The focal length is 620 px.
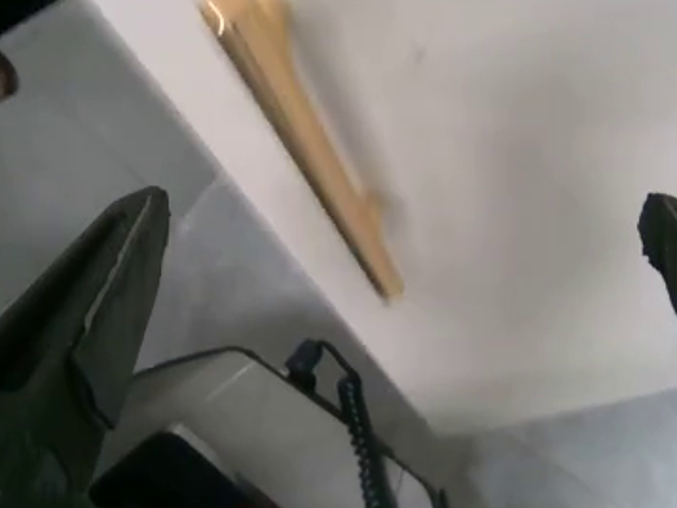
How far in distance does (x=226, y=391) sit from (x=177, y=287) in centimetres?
40.7

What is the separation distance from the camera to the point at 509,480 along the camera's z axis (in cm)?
73.1

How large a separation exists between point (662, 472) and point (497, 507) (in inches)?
7.35

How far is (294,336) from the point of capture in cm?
89.0

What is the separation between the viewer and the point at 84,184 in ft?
2.837

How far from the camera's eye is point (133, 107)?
866 millimetres

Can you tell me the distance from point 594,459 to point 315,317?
1.309 feet

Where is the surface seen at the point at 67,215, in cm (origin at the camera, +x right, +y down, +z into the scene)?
(-37.3, -5.5, 86.8)

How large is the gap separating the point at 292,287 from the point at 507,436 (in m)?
0.363

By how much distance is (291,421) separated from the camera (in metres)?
0.591

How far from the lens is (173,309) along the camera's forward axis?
0.975m

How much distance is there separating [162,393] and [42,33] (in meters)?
0.437

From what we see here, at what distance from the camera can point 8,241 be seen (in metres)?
0.819

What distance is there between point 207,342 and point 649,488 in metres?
0.604

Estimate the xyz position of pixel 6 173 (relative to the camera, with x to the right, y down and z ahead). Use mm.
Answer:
(-405, -99, 769)

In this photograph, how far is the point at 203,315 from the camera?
0.953 metres

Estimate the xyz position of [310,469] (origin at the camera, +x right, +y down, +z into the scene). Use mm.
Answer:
(-25, 192, 568)

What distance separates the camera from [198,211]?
103.7 cm
